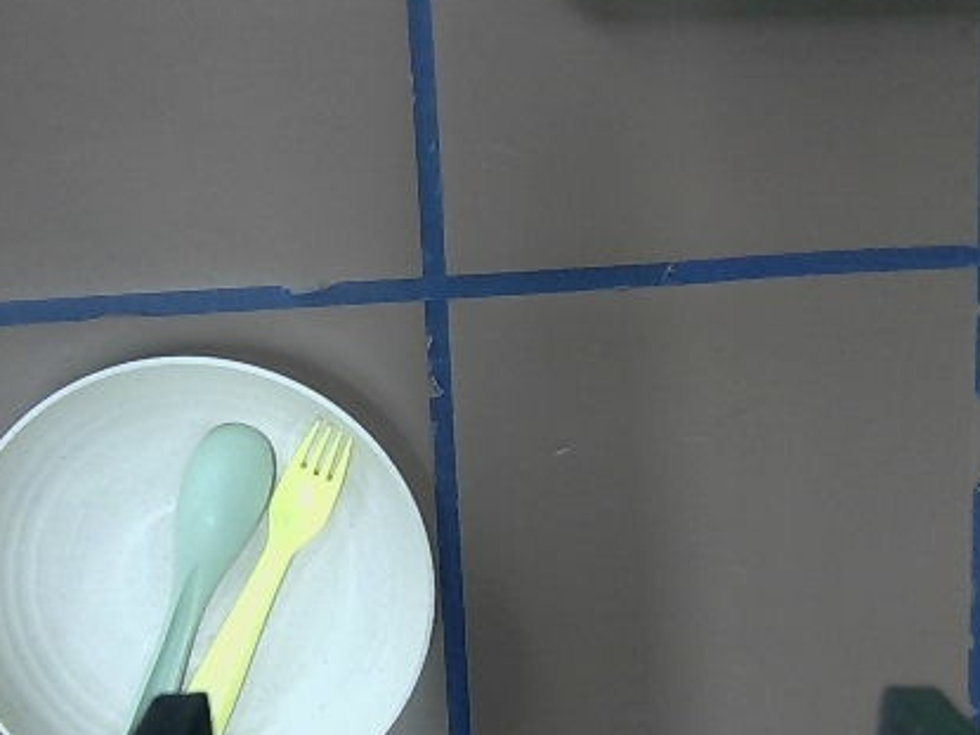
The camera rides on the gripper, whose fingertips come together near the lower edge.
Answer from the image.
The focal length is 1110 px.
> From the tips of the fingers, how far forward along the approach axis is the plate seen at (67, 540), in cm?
The plate seen at (67, 540) is 30.2 centimetres ahead.
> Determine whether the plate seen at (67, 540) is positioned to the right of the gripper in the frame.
no
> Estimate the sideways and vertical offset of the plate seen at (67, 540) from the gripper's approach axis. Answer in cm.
Move the gripper 18.7 centimetres left and 6.3 centimetres down.
